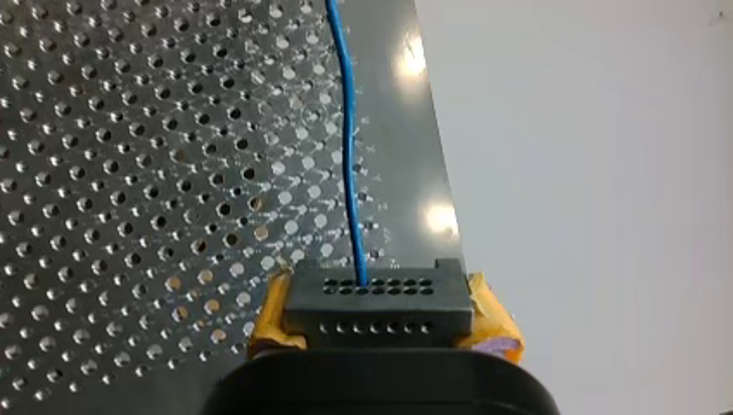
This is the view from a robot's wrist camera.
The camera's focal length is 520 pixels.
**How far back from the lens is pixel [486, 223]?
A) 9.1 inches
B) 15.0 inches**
B) 15.0 inches

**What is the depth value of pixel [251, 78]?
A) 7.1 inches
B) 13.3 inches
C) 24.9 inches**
B) 13.3 inches

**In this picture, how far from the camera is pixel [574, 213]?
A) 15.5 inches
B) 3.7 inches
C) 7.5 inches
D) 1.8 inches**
A) 15.5 inches

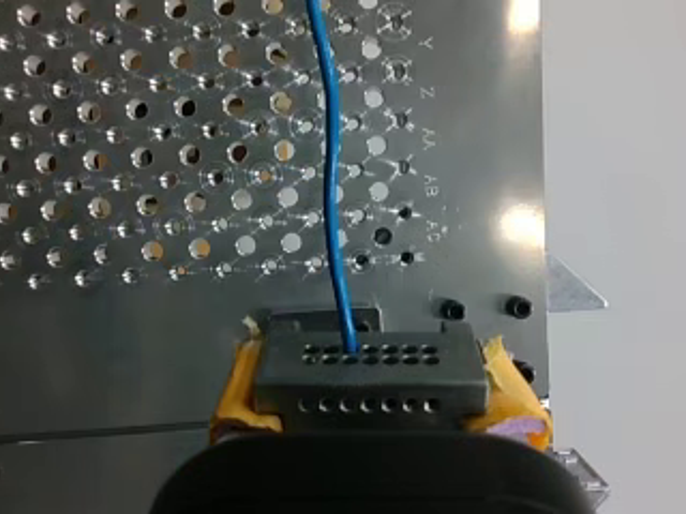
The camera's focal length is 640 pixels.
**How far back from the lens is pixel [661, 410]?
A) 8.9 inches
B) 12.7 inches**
B) 12.7 inches

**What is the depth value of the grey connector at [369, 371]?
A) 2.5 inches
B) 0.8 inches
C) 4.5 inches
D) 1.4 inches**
C) 4.5 inches

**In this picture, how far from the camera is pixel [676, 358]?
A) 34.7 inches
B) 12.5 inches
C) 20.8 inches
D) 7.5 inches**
B) 12.5 inches

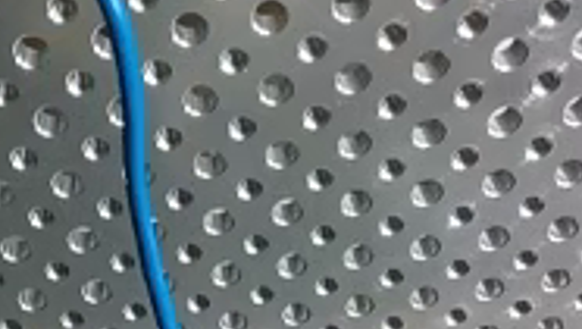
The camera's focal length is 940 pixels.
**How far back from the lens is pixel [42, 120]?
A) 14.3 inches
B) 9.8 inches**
B) 9.8 inches

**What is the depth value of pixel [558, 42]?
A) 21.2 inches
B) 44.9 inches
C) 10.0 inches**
C) 10.0 inches

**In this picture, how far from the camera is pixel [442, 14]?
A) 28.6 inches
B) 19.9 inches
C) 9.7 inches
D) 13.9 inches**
C) 9.7 inches

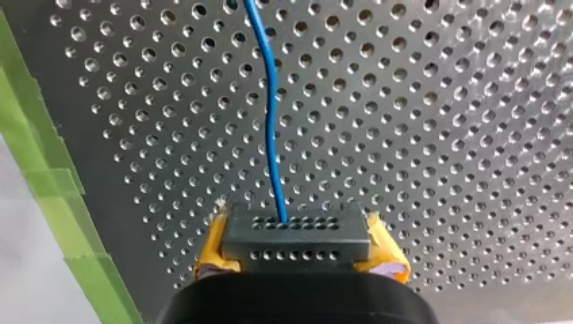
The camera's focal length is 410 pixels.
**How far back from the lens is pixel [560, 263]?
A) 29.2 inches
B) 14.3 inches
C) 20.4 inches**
B) 14.3 inches

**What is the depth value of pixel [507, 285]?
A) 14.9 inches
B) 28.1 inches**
A) 14.9 inches

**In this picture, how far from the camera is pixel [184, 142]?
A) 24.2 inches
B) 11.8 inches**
B) 11.8 inches

